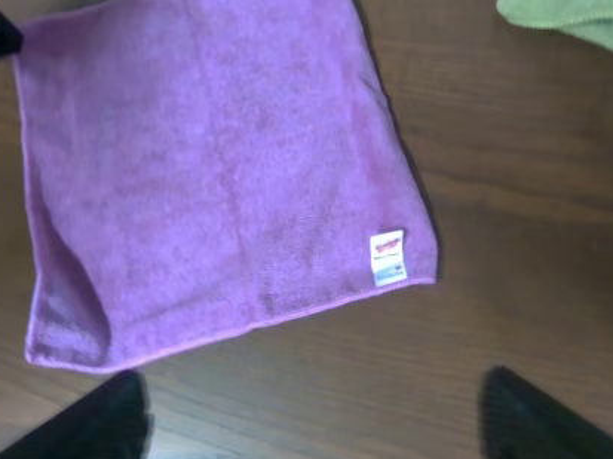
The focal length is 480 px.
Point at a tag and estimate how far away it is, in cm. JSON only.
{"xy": [389, 269], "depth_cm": 31.1}
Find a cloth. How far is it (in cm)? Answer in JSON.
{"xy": [217, 173], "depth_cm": 34.5}
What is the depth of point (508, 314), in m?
0.298
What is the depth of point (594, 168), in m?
0.318
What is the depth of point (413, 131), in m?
0.341
